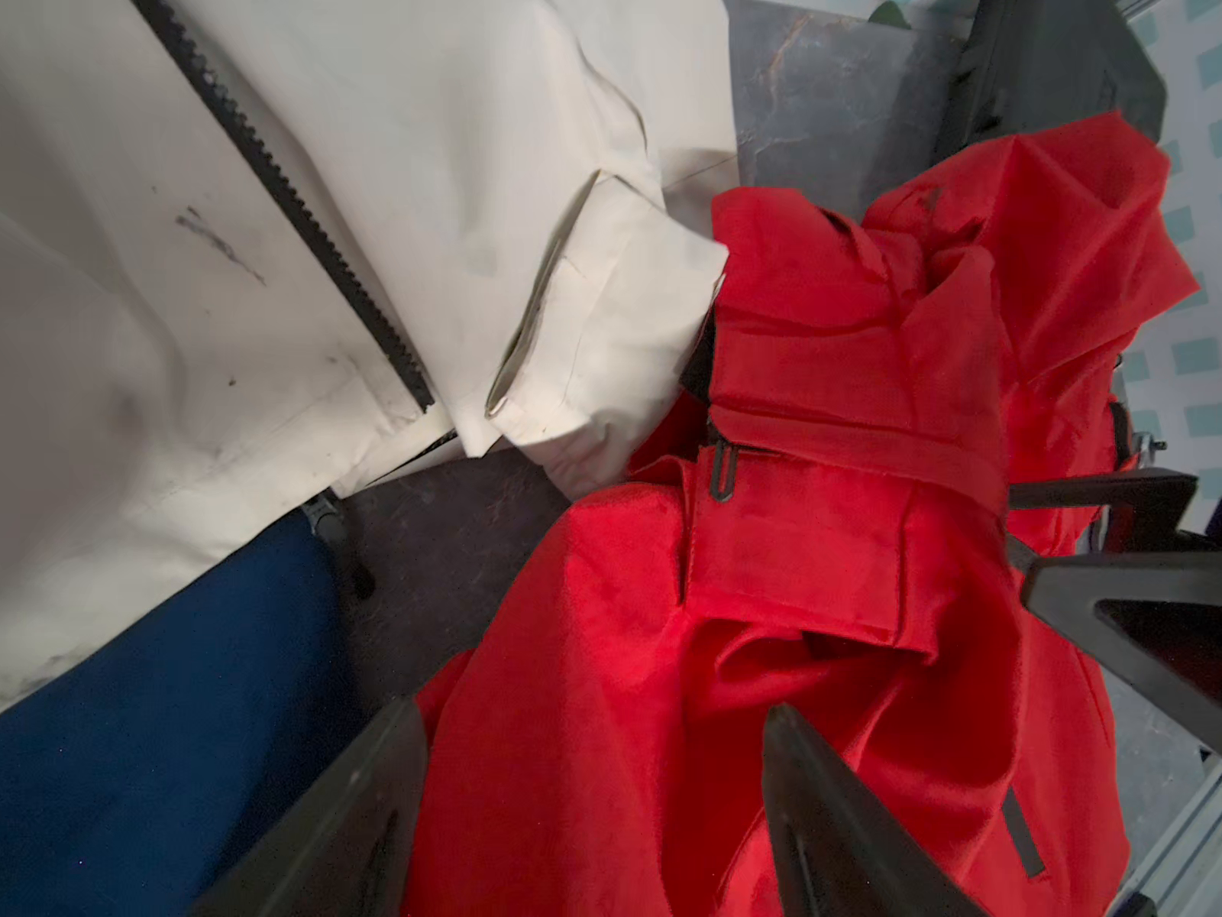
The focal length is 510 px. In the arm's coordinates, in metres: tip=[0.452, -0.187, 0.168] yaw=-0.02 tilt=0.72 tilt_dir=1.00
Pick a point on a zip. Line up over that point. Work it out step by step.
Zip: at (208, 93)
Spot straight below the gripper: (448, 607)
Gap right in the image: about -0.082 m
Gap up in the image: about 0.143 m
Image right, in the arm's axes = (cos(yaw), sin(yaw)) = (cos(-0.02), sin(-0.02)) = (1.000, -0.020)
Image up, in the arm's axes = (-sin(yaw), cos(yaw)) = (0.020, 1.000)
Move = gap right * image right + gap up * image up = -0.082 * (1.000, -0.020) + 0.143 * (0.020, 1.000) = (-0.079, 0.145) m
New position = tip + move = (0.452, -0.187) + (-0.079, 0.145) = (0.373, -0.042) m
Length of the move = sqrt((-0.079)^2 + 0.145^2) = 0.165 m
Lined up before the move (within 0.02 m)? 0.165 >= 0.02, so no
